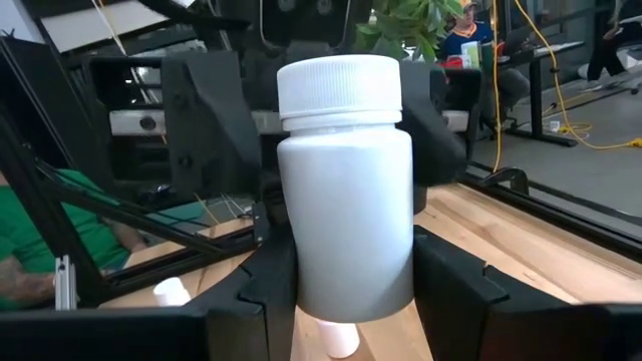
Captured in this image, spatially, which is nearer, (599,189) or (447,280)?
(447,280)

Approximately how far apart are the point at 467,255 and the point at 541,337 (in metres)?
0.034

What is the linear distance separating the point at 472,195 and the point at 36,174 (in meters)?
0.733

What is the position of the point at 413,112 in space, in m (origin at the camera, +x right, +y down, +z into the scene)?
(0.029, -0.022, 0.108)

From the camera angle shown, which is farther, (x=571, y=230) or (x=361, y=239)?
(x=571, y=230)

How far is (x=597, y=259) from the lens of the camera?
1.265 feet

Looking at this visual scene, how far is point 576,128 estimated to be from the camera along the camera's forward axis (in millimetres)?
3212

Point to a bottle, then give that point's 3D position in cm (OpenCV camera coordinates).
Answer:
[344, 191], at (0.4, 0.3, 8.2)

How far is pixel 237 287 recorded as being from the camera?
0.212ft

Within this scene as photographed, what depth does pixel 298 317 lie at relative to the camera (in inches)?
16.86

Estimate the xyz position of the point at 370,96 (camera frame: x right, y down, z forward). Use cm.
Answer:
(1.1, -2.1, 8.2)

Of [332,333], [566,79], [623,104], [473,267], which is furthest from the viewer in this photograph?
[566,79]

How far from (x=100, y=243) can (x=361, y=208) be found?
4.886ft

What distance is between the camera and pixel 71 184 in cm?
53.5

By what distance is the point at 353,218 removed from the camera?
83 mm

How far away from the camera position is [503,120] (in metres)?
3.646

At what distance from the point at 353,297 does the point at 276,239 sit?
0.087ft

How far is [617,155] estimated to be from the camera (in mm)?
2540
